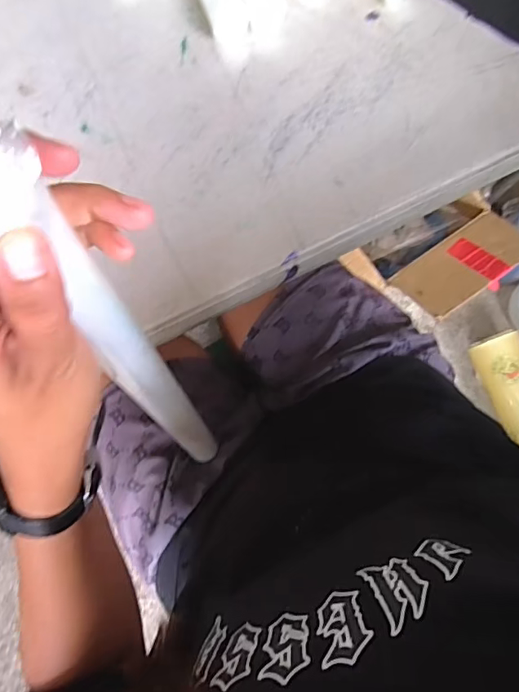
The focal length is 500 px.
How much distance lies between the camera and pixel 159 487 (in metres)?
0.493

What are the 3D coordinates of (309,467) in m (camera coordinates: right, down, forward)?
(0.044, 0.106, 0.432)

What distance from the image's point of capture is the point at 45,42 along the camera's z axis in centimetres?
41.2

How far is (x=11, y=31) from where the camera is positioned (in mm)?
412

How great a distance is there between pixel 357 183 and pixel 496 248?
0.643 metres

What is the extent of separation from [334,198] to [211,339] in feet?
0.993

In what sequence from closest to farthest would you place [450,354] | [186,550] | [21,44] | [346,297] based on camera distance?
[21,44] → [186,550] → [346,297] → [450,354]

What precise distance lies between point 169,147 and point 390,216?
0.185 meters

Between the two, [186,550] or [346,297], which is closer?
[186,550]

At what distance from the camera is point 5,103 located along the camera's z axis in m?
0.401

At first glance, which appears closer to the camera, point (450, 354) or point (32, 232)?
point (32, 232)

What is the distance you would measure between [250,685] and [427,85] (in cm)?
44.1

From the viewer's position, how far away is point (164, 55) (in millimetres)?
414

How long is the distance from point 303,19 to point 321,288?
243 millimetres

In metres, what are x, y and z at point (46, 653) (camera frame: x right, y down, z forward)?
(-0.129, 0.187, 0.299)

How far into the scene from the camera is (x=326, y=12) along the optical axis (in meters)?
0.424

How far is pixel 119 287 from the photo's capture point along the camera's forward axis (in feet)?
1.221

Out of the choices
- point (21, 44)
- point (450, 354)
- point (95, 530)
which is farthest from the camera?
point (450, 354)

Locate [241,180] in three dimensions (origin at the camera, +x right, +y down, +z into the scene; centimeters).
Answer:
(-1.4, -13.0, 39.4)

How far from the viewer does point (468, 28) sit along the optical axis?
428mm

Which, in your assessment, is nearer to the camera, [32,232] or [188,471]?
[32,232]

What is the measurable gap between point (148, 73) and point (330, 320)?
0.282 meters

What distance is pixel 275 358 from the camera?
54.6 centimetres
